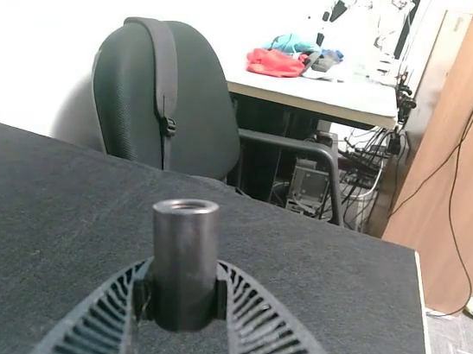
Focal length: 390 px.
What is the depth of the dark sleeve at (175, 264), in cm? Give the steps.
Real size ≈ 2.1 cm
Opposite edges: (151, 264), (216, 265)
Size in pixels = √((216 - 151)² + (265 - 264)²) = 65 px
Distance = focal length × real size / size in pixels = 390 × 2.1 / 65 = 12.6 cm
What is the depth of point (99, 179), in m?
0.439
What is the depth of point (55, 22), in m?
0.700
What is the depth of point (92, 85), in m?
0.710
